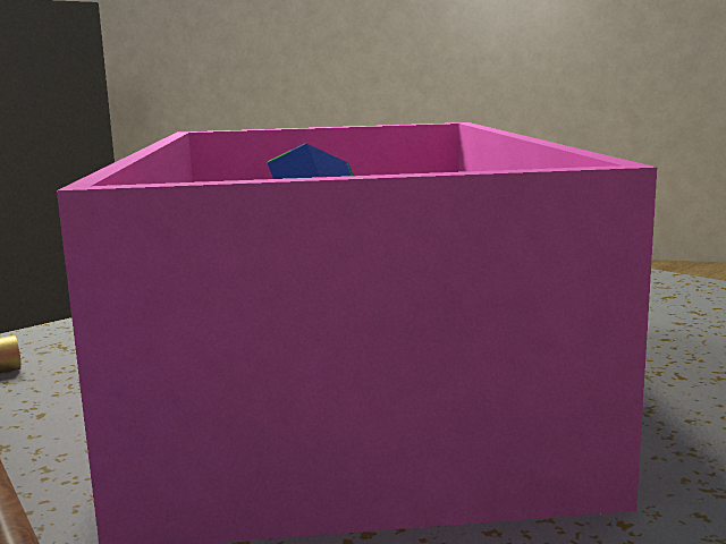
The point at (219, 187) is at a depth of 34 centimetres.
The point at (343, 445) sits 37 centimetres from the camera.
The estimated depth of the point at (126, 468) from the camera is 37 centimetres.
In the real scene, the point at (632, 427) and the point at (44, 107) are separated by 263 centimetres, point to point.
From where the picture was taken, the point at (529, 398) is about 38 centimetres away.
